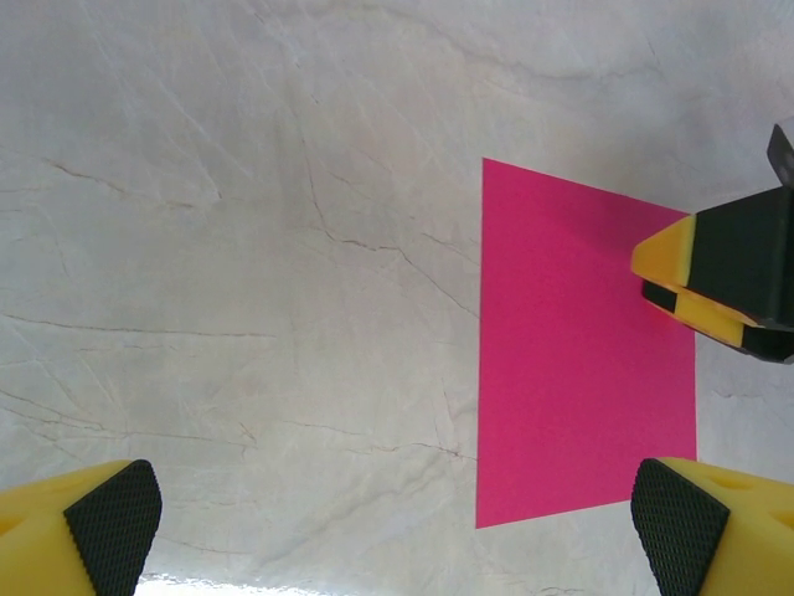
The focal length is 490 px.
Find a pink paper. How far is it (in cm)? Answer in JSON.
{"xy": [588, 369], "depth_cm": 28.5}
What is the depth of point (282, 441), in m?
0.198
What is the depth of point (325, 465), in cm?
20.6
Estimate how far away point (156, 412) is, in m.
0.177
